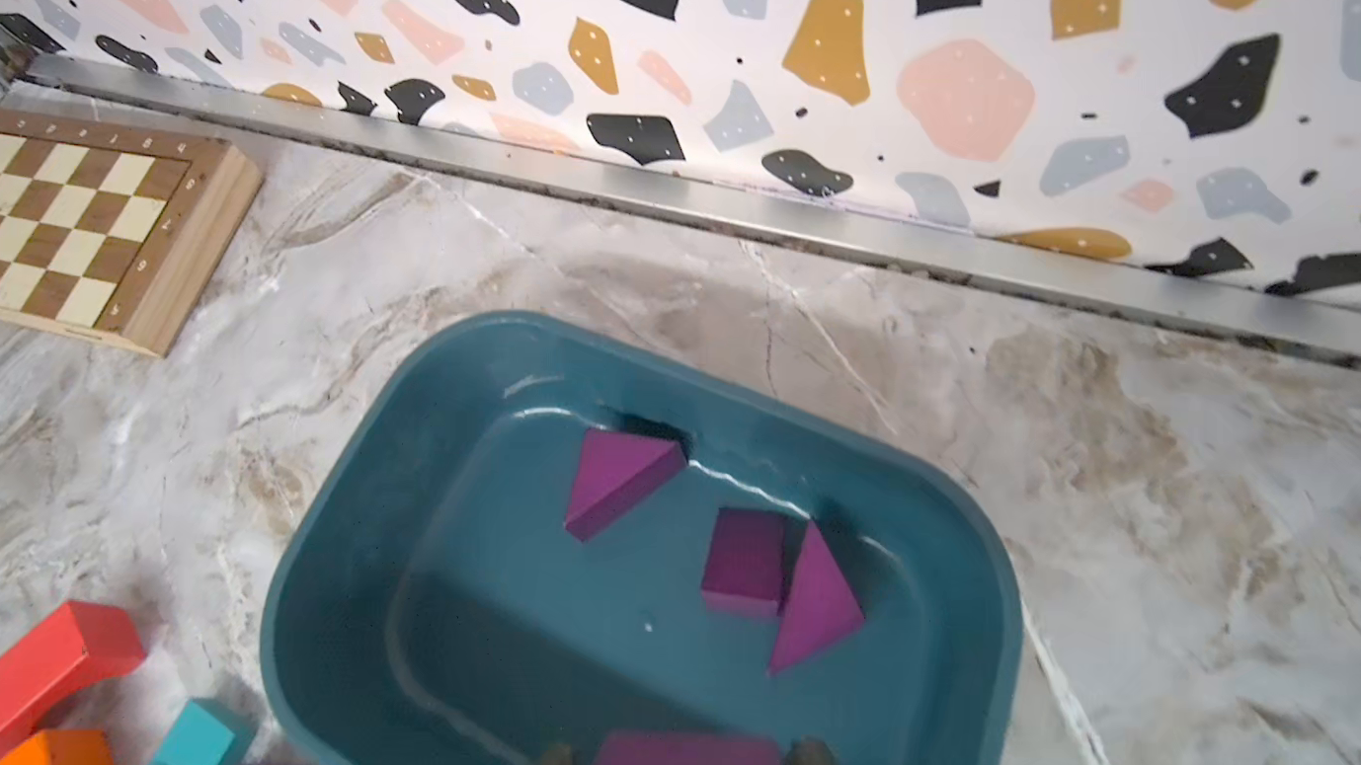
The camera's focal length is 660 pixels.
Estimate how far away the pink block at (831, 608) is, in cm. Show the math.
Physical span ≈ 2.8 cm
Endpoints: (788, 597), (863, 617)
Span in pixels = √((863 - 788)² + (617 - 597)²) = 78 px
Depth = focal length · physical span / span in pixels = 660 · 2.8 / 78 = 23.7 cm
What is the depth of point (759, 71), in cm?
31.8
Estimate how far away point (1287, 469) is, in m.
0.273
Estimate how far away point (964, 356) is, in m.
0.309
